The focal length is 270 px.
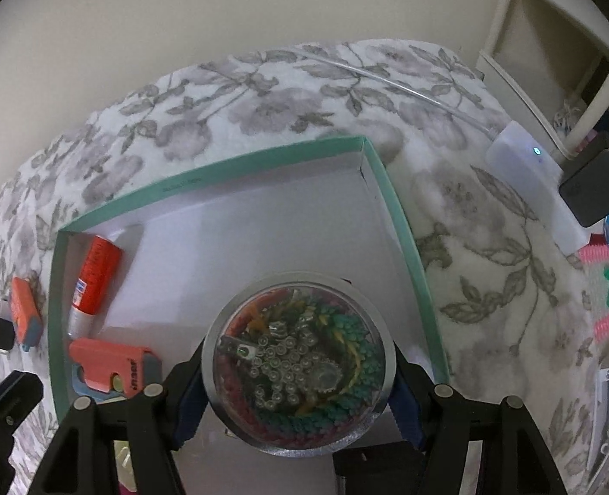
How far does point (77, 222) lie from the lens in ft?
0.47

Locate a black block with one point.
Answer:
(594, 187)

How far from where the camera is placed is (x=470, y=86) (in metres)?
0.21

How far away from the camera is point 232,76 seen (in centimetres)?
22.5

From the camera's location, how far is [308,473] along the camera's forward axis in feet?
0.34

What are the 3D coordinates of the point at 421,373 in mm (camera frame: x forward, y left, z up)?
(79, -42, -43)

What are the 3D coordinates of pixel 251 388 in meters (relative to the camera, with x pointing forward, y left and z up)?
(0.082, 0.018, -0.049)

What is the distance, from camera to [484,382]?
11.6cm

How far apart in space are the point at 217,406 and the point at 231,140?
7.05 inches

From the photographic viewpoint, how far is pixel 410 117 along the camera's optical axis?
0.19 meters

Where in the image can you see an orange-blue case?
(23, 312)

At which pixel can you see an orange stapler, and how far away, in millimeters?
[112,371], 108 millimeters

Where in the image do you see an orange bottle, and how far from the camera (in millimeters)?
(92, 282), 132 millimeters

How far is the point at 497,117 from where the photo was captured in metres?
0.20

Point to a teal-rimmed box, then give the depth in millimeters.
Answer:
[403,222], 124 millimeters

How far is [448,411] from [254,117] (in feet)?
0.73

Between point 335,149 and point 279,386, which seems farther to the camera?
point 335,149

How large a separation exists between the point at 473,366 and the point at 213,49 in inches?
15.62

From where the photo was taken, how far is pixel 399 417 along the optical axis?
0.07 meters

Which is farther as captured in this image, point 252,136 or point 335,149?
point 252,136

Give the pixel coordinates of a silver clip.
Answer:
(603,411)

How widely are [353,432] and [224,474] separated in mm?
93
